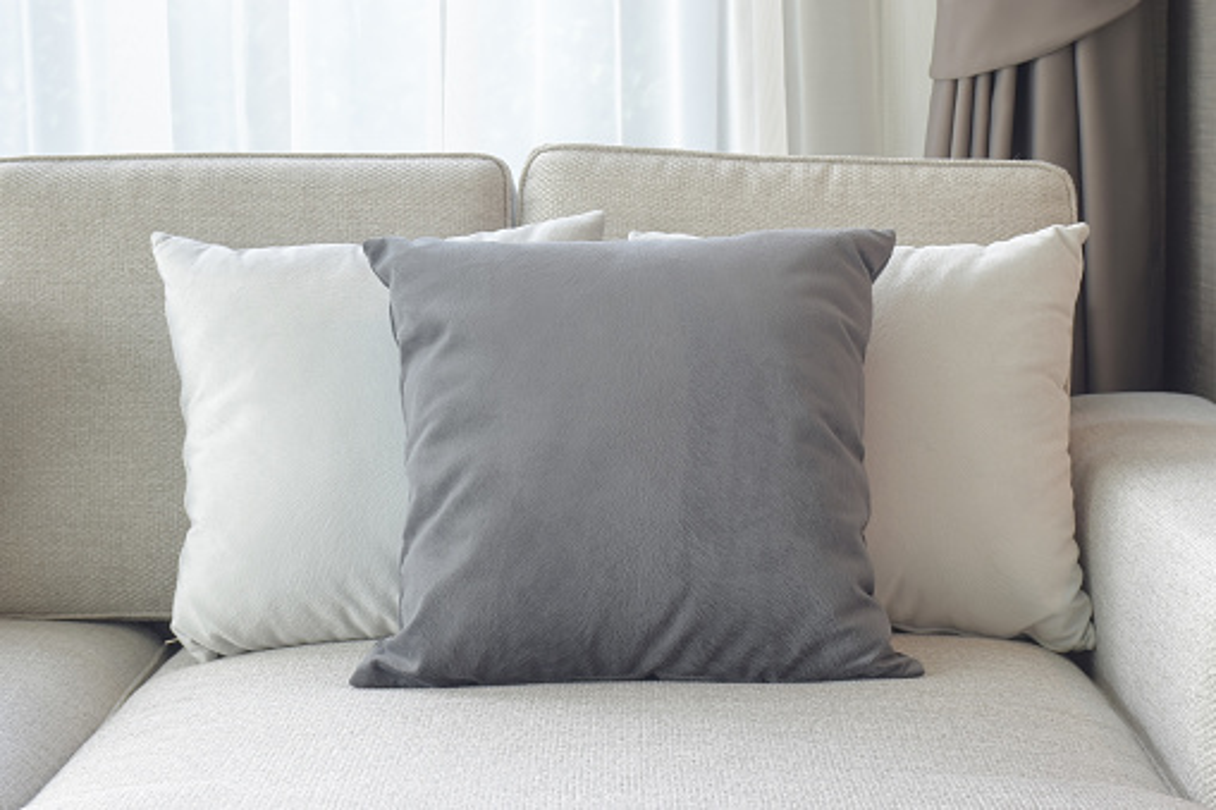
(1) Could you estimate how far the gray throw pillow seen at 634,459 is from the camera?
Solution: 2.03 meters
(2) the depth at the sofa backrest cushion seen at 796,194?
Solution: 2.46 meters
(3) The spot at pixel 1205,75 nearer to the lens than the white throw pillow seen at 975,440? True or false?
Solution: False
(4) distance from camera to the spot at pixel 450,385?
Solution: 2.09 meters
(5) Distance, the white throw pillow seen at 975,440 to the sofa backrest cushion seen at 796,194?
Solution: 0.39 meters
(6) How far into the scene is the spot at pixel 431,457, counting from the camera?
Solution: 2.08 meters
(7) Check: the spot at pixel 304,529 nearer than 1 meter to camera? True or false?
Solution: False
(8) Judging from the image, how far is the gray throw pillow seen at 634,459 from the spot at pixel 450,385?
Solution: 0.19 meters
